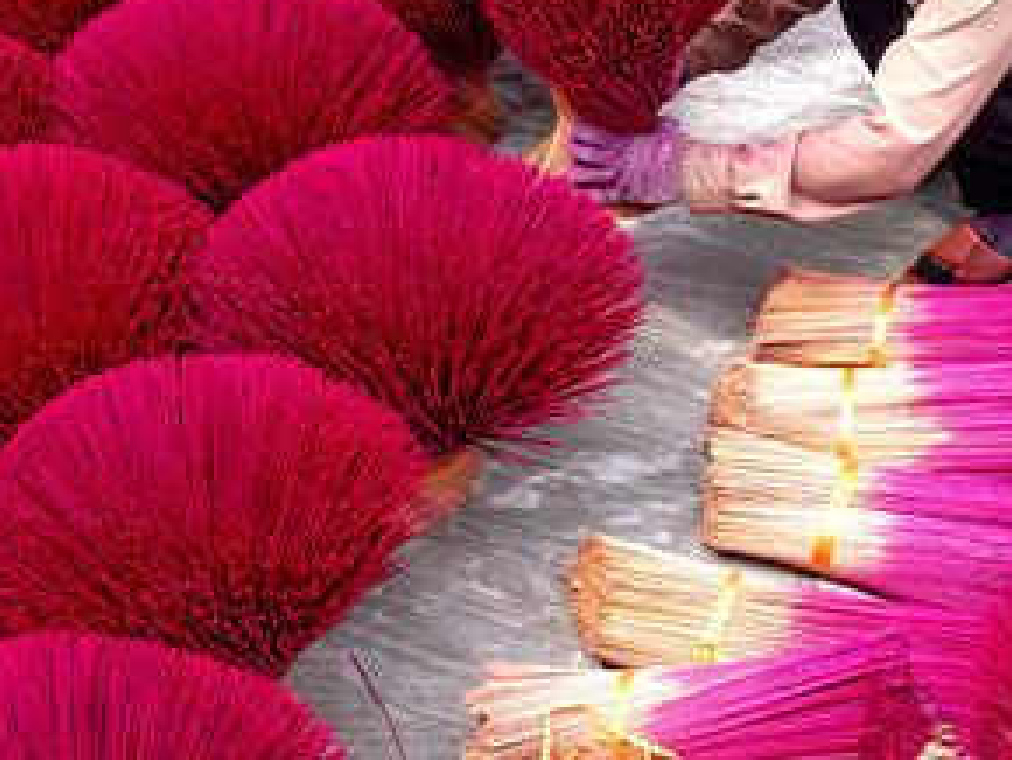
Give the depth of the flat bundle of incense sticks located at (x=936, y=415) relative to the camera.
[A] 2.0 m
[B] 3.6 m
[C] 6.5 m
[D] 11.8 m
B
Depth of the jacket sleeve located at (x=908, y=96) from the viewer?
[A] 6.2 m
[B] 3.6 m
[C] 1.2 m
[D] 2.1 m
B
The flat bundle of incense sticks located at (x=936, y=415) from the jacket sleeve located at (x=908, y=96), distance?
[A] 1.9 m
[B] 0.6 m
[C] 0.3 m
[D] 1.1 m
C
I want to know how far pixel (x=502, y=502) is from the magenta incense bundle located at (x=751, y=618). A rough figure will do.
0.4 m
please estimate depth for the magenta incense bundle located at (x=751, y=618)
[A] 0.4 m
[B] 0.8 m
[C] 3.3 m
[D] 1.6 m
C
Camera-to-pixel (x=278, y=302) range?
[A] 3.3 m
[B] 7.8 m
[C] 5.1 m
A
